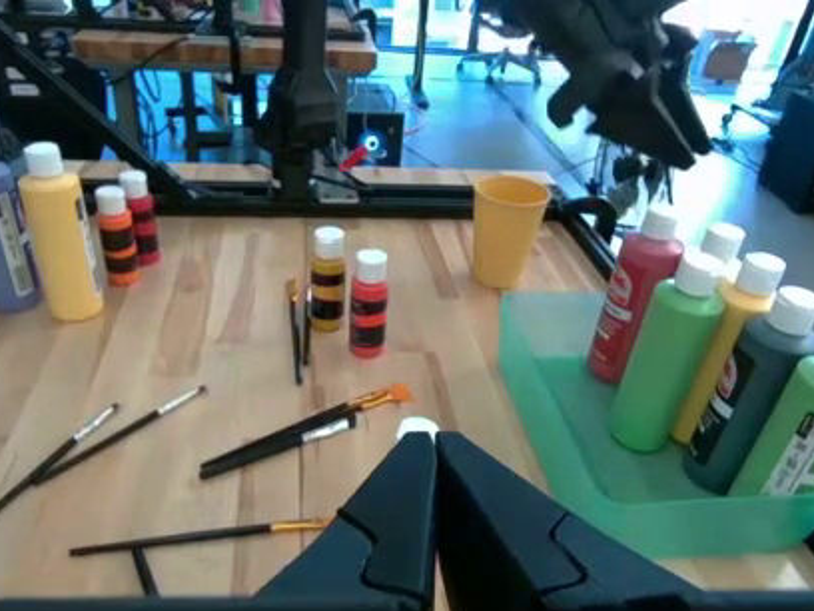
[request] To carry something from the yellow paint bottle seen at (56, 216) over to the red paint bottle seen at (368, 328), which direction in the camera image does the arm travel, right or left?
[reply] right
[request] From the camera's view, would pushing the yellow paint bottle seen at (56, 216) on its right side make it slide toward the ochre bottle seen at (328, 248)?
[reply] no
[request] Suppose a haze effect is added that grows stronger toward the bottom of the picture; which of the yellow paint bottle seen at (56, 216) or the red paint bottle seen at (368, 328) looks hazier?
[reply] the red paint bottle
